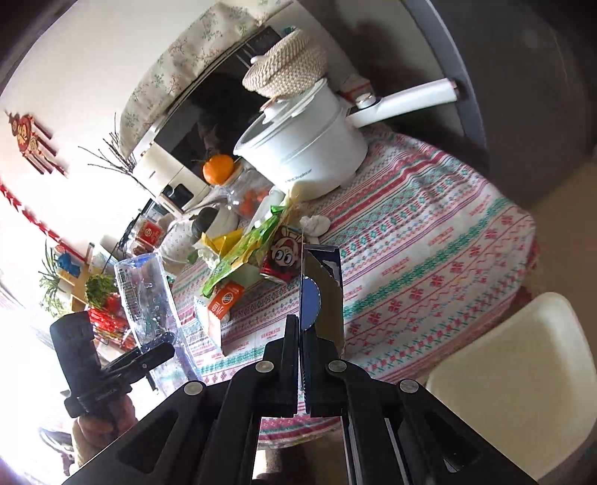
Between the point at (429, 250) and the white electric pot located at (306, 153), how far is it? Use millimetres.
242
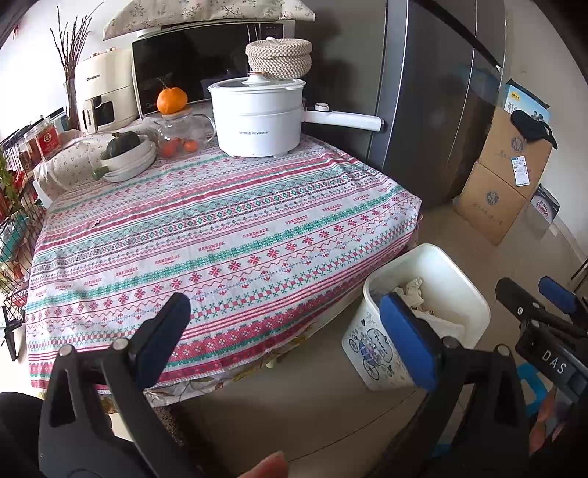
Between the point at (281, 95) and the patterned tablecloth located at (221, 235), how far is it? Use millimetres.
305
